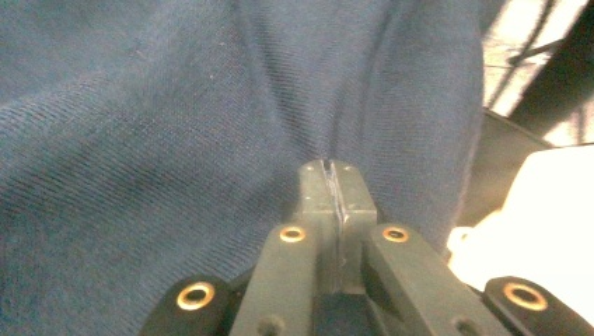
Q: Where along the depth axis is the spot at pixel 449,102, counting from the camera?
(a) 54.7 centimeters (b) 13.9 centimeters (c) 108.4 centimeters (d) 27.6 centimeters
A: b
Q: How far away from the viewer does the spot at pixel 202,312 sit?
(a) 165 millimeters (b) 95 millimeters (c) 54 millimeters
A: c
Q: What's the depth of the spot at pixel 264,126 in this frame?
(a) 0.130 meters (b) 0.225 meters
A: a
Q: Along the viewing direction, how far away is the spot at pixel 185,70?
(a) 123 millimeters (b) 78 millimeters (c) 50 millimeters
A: a
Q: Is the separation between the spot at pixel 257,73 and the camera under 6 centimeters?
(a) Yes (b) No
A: b
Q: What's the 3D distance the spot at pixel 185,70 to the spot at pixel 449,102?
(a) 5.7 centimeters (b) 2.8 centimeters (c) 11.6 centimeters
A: c
